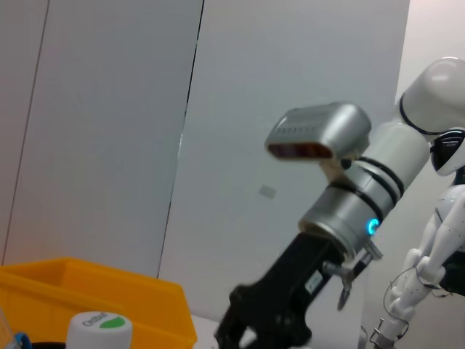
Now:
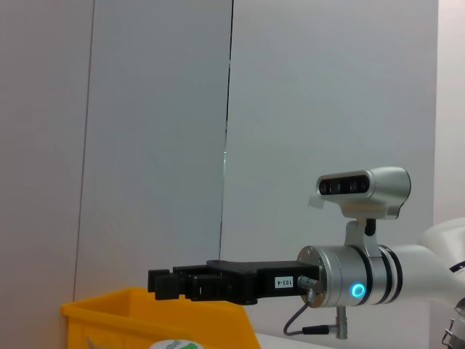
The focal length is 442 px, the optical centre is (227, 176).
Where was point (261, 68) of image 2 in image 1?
[229, 50]
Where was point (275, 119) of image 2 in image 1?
[238, 104]
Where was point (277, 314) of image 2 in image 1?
[216, 299]
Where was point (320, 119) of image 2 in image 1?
[281, 110]
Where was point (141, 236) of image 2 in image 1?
[84, 206]
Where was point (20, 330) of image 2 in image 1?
out of view
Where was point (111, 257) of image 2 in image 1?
[48, 224]
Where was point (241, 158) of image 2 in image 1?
[199, 140]
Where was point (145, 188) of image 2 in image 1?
[94, 156]
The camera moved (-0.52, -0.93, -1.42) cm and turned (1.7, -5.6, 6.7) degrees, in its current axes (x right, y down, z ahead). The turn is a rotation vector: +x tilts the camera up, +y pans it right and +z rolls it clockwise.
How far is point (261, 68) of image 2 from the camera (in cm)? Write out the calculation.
In image 1: (229, 50)
Lens distortion: small
Without the rotation = (229, 50) rotated by (-1.7, 5.6, -6.7) degrees = (258, 62)
Shift in y = 62 - 68 = -6 px, too small to triangulate
Estimated depth ≈ 93.1 cm
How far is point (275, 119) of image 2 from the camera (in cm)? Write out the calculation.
In image 1: (238, 104)
Lens distortion: small
Without the rotation = (238, 104) rotated by (-1.7, 5.6, -6.7) degrees = (273, 114)
Shift in y = 114 - 119 = -5 px, too small to triangulate
Estimated depth ≈ 91.3 cm
